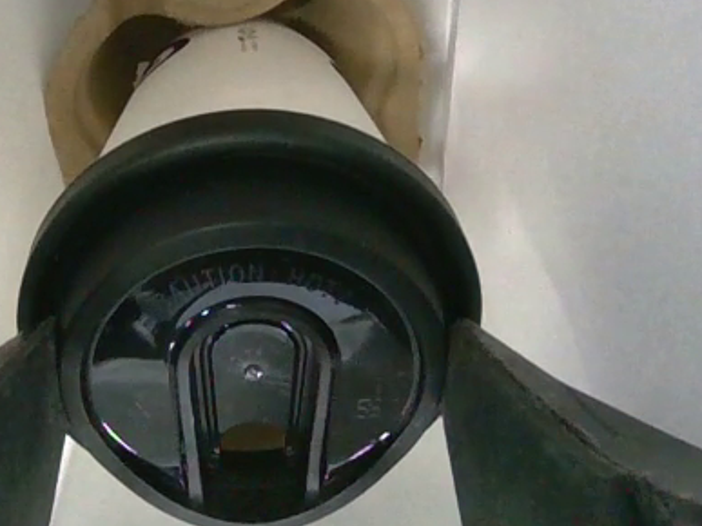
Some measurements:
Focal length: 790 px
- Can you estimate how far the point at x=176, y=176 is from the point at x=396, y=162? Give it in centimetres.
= 3.6
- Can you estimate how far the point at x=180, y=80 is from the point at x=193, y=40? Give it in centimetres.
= 4.1
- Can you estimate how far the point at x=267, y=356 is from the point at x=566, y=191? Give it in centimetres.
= 17.6
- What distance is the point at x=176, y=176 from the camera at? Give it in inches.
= 4.9
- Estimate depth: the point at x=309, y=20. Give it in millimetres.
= 213
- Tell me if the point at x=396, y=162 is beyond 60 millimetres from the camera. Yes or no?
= Yes
